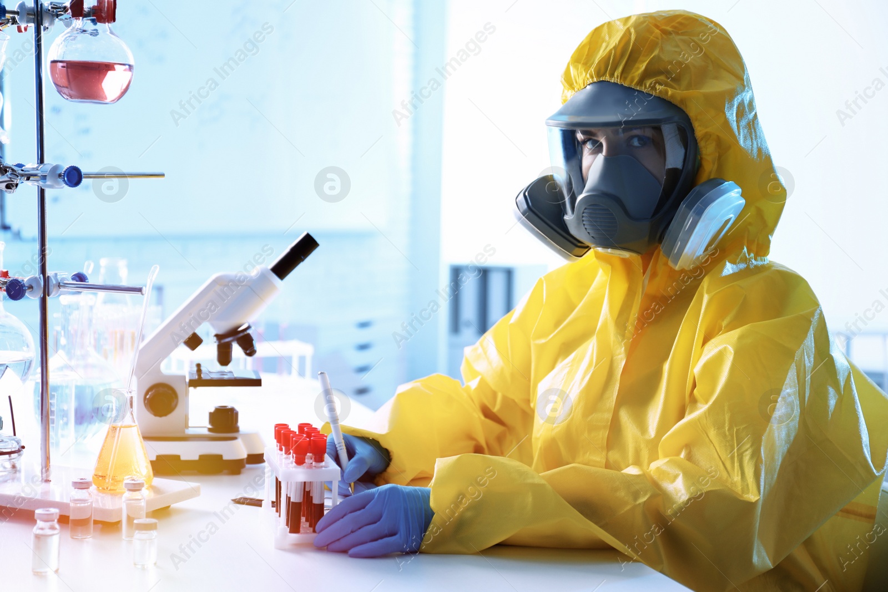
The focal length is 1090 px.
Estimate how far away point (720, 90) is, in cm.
130.5
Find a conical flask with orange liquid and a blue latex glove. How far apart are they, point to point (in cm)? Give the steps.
Conical flask with orange liquid: pixel (124, 429), depth ≈ 121.4 cm
Blue latex glove: pixel (377, 522), depth ≈ 112.3 cm
Offset across the image ≈ 30.0 cm
Depth offset = 121.4 - 112.3 = 9.1 cm
Distance = √(offset across the image² + depth offset²) = √(30.0² + 9.1²) = 31.3 cm
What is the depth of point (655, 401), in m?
1.33
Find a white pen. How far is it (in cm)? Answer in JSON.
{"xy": [334, 423], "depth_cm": 124.8}
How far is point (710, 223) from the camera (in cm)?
126.1
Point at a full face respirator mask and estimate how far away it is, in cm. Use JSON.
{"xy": [625, 180], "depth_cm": 133.2}
